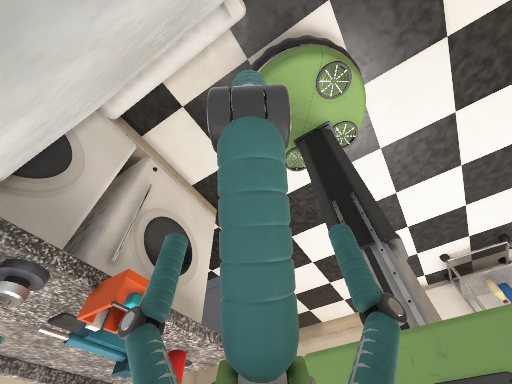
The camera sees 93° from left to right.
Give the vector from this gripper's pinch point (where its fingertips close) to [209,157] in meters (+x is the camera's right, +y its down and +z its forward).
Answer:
(-0.270, -0.204, 1.277)

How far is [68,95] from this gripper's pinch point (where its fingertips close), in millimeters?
259

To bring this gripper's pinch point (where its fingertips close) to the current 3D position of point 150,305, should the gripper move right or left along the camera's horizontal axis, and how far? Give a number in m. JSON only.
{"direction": "left", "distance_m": 0.048}

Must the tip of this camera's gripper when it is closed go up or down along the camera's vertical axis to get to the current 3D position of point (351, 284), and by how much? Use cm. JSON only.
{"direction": "down", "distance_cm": 4.2}

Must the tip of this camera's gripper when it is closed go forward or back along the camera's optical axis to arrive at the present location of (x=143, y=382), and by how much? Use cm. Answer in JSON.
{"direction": "back", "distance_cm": 4.9}

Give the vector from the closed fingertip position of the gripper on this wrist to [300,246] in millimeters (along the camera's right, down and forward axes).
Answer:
(358, 434, 1816)

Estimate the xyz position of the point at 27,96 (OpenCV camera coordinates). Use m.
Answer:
(-0.145, -0.061, 0.154)

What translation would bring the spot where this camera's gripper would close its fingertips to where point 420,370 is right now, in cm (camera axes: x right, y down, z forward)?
(17.7, 18.8, 12.8)

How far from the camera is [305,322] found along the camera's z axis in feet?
9.327

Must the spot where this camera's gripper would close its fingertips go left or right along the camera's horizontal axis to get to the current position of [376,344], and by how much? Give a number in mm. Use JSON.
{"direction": "right", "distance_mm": 46}

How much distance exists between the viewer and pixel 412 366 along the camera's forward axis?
0.873 ft

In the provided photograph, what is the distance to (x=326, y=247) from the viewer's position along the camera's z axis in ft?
6.452

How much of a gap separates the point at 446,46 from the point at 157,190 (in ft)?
4.970

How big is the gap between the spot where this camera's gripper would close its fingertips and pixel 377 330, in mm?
80

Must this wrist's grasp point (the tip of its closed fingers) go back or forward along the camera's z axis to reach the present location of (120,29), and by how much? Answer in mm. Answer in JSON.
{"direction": "forward", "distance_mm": 43}

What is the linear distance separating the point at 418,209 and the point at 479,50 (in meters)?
0.999

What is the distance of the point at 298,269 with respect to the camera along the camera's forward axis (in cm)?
215.0

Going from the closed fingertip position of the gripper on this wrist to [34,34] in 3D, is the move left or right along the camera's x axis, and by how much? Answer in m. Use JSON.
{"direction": "left", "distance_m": 0.083}

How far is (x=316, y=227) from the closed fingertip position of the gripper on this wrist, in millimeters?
1760

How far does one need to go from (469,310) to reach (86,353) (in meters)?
2.757
